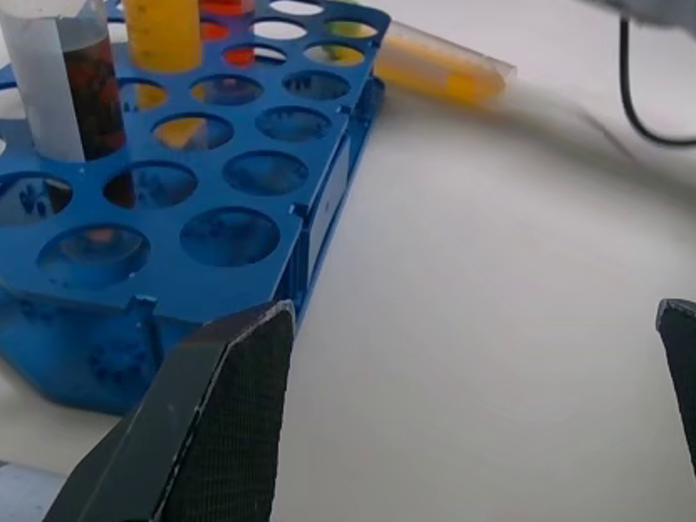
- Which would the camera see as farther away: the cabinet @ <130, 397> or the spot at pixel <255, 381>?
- not in view
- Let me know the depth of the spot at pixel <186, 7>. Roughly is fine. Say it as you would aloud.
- eleven inches
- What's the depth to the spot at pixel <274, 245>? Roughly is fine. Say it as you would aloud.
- eight inches
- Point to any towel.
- no towel visible
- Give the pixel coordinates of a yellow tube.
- <443, 64>
